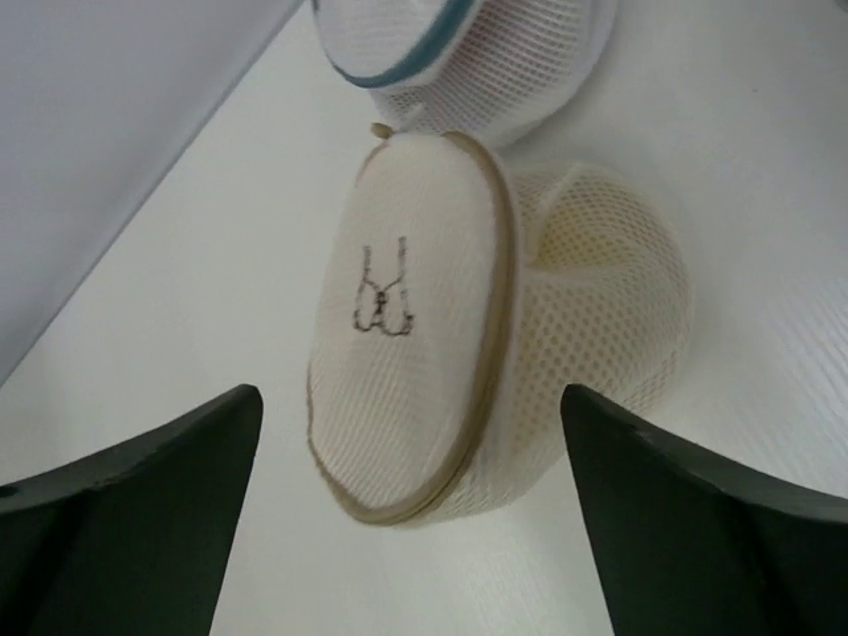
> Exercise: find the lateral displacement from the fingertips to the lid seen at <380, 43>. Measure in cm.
Left 1.7 cm
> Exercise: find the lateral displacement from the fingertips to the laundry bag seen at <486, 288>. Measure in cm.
Right 2.4 cm
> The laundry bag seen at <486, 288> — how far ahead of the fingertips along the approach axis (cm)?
3.2 cm
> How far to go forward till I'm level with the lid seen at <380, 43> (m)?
0.186 m
